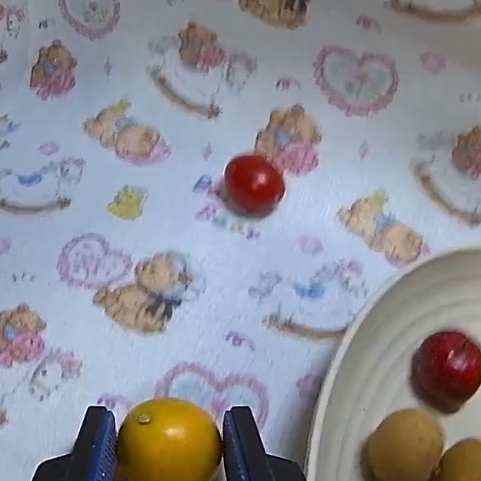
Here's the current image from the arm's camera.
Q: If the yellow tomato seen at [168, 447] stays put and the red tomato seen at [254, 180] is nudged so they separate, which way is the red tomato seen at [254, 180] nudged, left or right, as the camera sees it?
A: Right.
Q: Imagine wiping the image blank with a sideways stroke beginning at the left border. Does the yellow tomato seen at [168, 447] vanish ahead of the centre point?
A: Yes.
